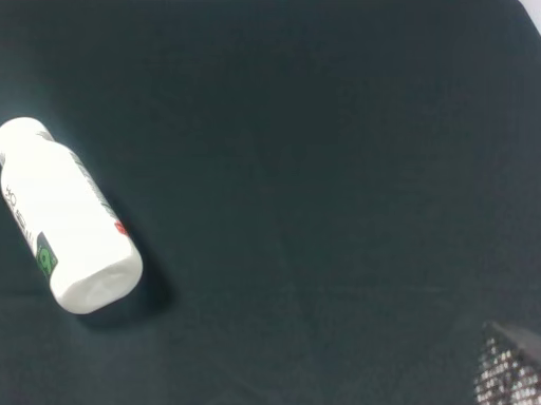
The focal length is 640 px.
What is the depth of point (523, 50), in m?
0.57
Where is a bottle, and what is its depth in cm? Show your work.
Pixel: (89, 258)
Edges: (21, 231), (99, 192)
Span in the image = √((99 − 21)² + (231 − 192)²) = 87 px
Actual span ≈ 5.4 cm
Distance = focal length × actual span ÷ span in the image = 640 × 5.4 ÷ 87 = 39.7 cm
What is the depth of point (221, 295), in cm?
39.9
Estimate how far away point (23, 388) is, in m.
0.36
